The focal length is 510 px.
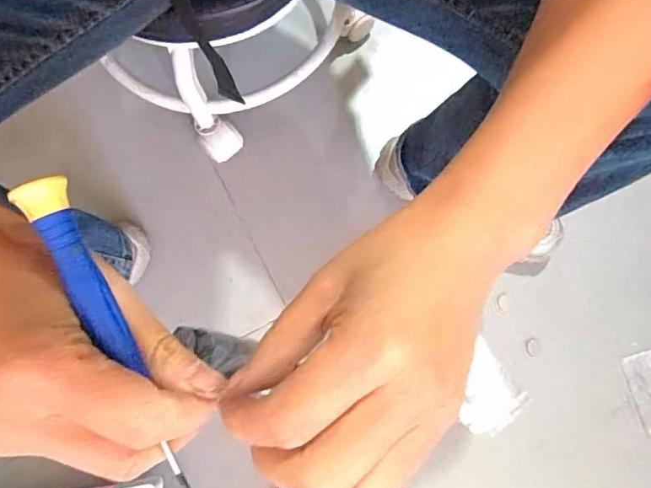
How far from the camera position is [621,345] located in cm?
65.5

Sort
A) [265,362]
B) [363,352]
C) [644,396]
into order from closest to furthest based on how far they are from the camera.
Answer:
[363,352]
[265,362]
[644,396]

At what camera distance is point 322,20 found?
2.307 feet

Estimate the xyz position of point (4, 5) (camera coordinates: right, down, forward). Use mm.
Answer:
(-199, -148, 308)

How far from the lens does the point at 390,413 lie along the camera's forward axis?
0.159 m

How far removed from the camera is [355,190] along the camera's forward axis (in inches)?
26.57

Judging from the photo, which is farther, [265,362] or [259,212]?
[259,212]

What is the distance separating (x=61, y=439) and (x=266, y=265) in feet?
1.611

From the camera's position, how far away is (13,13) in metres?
0.313

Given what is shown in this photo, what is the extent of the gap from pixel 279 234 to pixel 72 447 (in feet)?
1.664

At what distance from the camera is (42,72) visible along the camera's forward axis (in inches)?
13.65

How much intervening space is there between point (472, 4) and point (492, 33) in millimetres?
22

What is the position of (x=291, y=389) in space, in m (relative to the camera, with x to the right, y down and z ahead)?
(-0.011, 0.045, 0.158)

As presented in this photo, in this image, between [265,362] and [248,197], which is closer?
[265,362]

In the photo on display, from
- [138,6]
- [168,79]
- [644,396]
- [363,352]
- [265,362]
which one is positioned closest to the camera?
[363,352]

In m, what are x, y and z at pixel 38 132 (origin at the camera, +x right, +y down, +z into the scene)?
(-0.367, -0.143, 0.640)

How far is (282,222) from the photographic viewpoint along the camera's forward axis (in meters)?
0.671

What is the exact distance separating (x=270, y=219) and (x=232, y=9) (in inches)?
10.89

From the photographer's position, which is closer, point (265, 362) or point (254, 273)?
point (265, 362)

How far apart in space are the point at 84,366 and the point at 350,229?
1.724 ft

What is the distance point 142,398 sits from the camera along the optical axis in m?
0.163

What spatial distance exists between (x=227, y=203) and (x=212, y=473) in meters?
0.332

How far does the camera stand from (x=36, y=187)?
163 millimetres
